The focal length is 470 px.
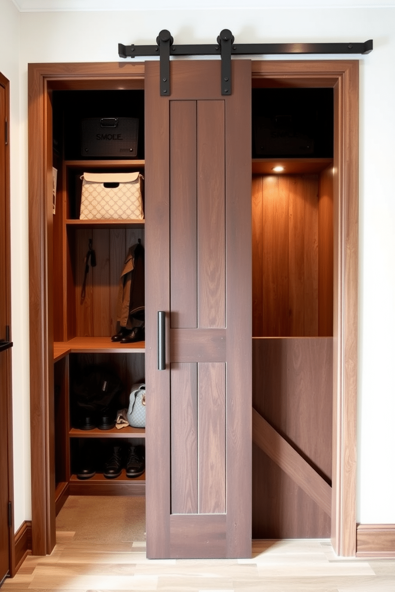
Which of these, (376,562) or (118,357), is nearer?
(376,562)

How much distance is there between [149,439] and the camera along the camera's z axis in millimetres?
2117

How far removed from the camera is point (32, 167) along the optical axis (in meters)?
2.12

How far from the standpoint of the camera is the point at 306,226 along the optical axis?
341cm

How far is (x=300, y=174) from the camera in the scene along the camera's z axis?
11.1ft

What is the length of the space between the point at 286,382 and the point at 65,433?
1.36m

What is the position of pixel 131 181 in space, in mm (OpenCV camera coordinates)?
(-380, -667, 2713)

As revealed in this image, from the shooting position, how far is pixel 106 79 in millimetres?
2131

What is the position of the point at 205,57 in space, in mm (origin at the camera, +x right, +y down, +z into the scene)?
(37, -1077, 2113)

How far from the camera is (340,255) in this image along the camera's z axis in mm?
2160

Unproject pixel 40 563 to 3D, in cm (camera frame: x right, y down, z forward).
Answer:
(-71, 121, 211)

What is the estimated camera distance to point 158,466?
2.11 metres

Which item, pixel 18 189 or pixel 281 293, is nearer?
pixel 18 189

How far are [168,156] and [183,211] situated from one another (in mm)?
254

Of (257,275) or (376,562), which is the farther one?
(257,275)

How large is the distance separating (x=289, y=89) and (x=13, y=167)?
5.90 feet

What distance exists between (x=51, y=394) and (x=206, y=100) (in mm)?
1529

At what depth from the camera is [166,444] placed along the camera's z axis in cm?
211

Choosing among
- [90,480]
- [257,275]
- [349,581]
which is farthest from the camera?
[257,275]

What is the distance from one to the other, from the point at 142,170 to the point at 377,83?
1459 millimetres

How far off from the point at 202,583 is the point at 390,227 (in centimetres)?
176

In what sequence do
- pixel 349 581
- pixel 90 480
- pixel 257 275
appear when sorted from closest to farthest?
pixel 349 581 < pixel 90 480 < pixel 257 275

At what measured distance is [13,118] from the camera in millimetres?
2072
